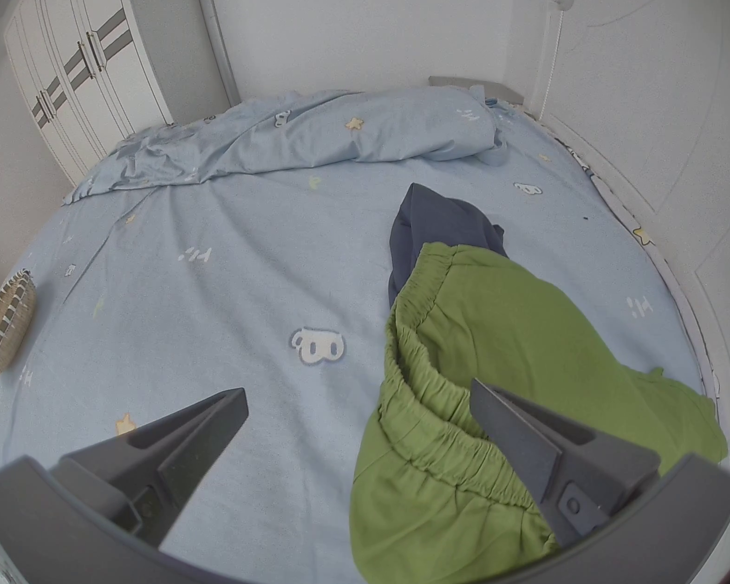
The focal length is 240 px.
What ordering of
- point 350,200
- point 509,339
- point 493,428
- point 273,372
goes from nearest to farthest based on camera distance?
point 493,428, point 509,339, point 273,372, point 350,200

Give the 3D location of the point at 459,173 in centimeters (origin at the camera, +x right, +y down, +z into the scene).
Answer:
(16.6, -19.9, 37.0)

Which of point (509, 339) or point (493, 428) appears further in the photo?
point (509, 339)

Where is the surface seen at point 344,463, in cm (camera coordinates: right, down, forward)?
(-1.5, 13.3, 16.6)

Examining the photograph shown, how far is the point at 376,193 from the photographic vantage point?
0.345 meters

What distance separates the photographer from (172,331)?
0.228 metres

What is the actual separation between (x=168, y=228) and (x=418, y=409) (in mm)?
461

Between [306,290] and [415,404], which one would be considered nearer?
[415,404]

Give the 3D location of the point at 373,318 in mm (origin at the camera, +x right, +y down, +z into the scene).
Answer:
(8, 25, 234)

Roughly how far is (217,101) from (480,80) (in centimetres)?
147.8

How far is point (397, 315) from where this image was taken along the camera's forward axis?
18.5 cm

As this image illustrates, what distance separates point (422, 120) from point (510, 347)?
41.2 centimetres

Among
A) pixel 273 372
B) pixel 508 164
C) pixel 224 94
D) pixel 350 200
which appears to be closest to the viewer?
pixel 273 372

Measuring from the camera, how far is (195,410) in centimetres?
6.2

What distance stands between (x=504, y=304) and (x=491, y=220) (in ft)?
0.559

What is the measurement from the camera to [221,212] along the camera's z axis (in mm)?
346

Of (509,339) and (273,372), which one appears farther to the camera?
(273,372)

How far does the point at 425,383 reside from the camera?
0.141 metres

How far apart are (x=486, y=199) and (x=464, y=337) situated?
25.2cm

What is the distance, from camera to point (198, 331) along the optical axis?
22.9 centimetres

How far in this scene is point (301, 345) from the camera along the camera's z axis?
22.1 cm

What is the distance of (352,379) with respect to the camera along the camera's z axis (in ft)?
0.665

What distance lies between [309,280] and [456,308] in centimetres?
15.5
